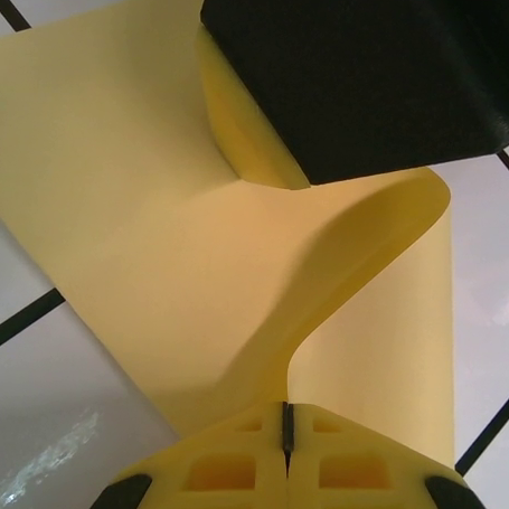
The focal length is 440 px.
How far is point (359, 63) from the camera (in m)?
0.067
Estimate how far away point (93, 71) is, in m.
0.114
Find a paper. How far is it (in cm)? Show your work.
Pixel: (203, 273)
Opposite edges: (72, 18), (429, 454)
Apparent size = sqrt((429 - 72)^2 + (454 - 18)^2) = 564 px
True size: about 14.7 cm
Distance from the camera = focal length * true size / apparent size = 440 * 14.7 / 564 = 11.5 cm
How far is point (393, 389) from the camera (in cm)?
11.4
